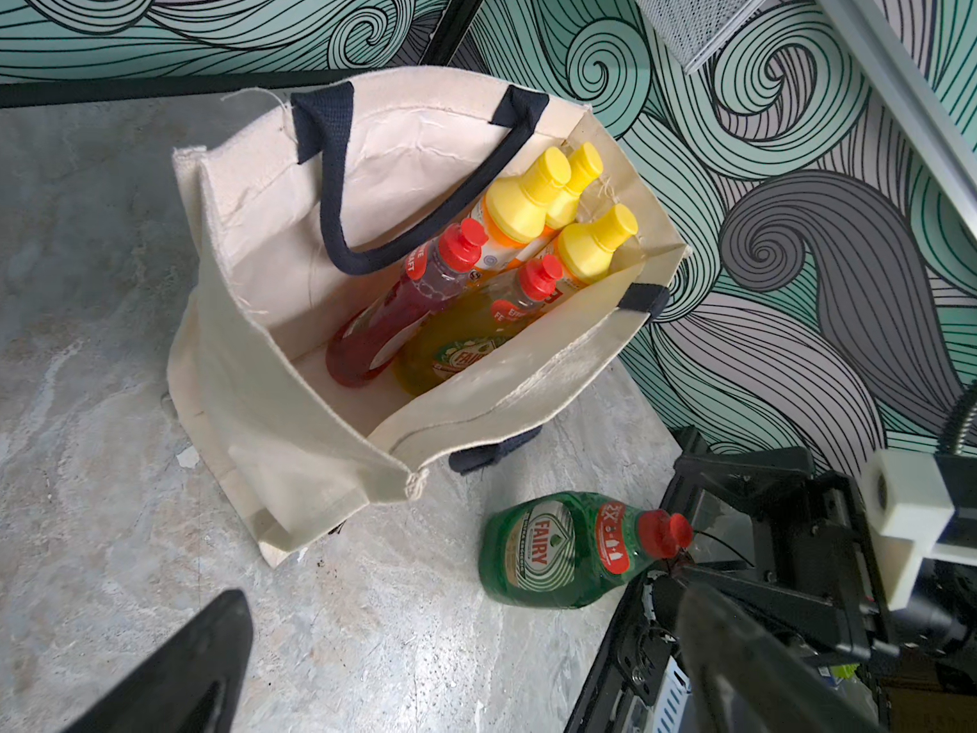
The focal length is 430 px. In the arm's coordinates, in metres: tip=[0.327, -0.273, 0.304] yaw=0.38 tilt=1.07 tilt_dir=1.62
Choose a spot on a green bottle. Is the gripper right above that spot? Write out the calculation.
Green bottle: at (563, 554)
Going straight down, the gripper lands at: (256, 611)
Gap right in the image ~ 0.214 m
Gap up in the image ~ 0.039 m
Image right, in the arm's axes = (cos(yaw), sin(yaw)) = (cos(0.38), sin(0.38)) = (0.929, 0.371)
Image up, in the arm's axes = (-sin(yaw), cos(yaw)) = (-0.371, 0.929)
Move = gap right * image right + gap up * image up = 0.214 * (0.929, 0.371) + 0.039 * (-0.371, 0.929) = (0.184, 0.116) m
New position = tip + move = (0.327, -0.273) + (0.184, 0.116) = (0.511, -0.157) m
Length of the move = sqrt(0.184**2 + 0.116**2) = 0.218 m
Lined up (within 0.02 m)? 0.218 >= 0.02, so no
